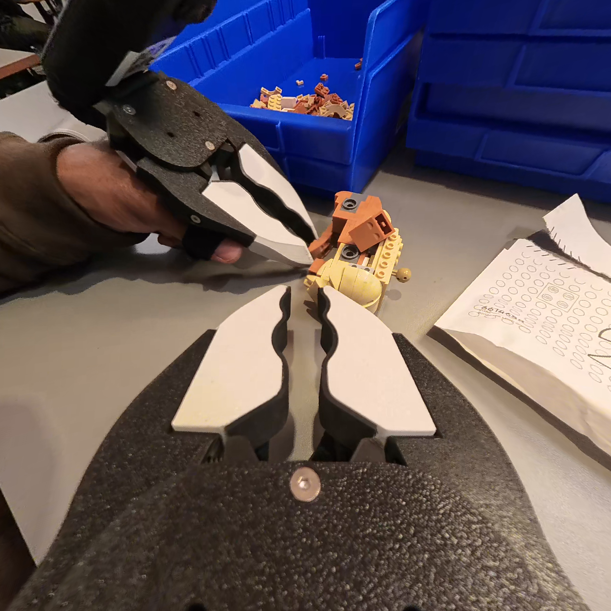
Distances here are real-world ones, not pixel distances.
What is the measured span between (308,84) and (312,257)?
0.30m

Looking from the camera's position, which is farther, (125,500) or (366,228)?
(366,228)

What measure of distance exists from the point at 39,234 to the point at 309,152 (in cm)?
21.7

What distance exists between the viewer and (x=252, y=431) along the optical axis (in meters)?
0.07

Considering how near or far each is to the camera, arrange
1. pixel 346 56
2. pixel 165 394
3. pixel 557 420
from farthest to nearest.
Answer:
1. pixel 346 56
2. pixel 557 420
3. pixel 165 394

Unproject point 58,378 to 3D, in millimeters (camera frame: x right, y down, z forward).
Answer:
(-186, 55, 193)

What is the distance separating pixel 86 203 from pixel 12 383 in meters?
0.15

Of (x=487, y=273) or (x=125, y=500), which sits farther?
(x=487, y=273)

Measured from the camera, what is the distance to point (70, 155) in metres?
0.17

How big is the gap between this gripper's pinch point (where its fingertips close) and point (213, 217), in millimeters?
72

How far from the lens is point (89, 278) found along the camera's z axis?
0.24m

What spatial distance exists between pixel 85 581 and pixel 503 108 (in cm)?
30.6

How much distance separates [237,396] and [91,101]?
0.18m

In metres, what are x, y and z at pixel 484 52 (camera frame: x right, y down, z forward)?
(0.121, -0.171, 0.173)

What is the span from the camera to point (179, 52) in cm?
24.5

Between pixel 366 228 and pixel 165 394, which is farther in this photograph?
pixel 366 228

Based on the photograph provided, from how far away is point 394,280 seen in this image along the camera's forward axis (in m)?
0.20

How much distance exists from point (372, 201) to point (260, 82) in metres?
0.26

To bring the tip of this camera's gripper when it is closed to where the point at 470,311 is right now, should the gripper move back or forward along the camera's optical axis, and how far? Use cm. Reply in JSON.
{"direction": "forward", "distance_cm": 2.5}

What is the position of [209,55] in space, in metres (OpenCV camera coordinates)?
(-0.100, -0.261, 0.267)

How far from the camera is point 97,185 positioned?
0.552 feet

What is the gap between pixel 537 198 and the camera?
0.743ft

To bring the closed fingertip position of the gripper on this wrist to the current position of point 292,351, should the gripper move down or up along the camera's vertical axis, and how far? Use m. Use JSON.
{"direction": "down", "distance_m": 0.041}

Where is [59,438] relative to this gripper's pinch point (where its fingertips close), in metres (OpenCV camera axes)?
(-0.161, 0.096, 0.024)

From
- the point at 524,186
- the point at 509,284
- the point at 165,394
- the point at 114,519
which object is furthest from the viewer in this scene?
the point at 524,186

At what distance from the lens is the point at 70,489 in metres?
0.15

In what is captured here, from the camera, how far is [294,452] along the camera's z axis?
0.485 feet
